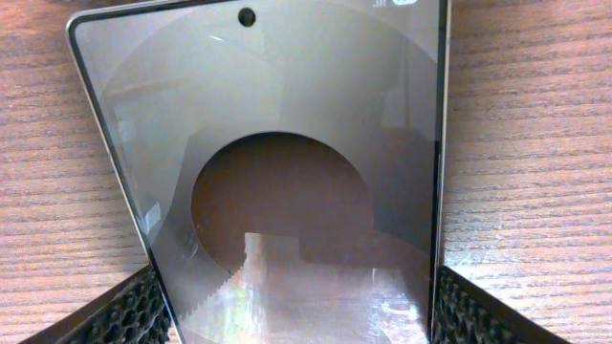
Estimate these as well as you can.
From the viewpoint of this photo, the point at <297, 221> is 0.08 m away.
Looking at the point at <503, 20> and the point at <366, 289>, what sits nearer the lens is the point at <503, 20>.
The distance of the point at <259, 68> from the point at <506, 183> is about 0.07 m.
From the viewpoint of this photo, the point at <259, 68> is 0.07 m away.
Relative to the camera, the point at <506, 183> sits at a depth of 0.08 m.
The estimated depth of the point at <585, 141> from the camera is 0.08 m.
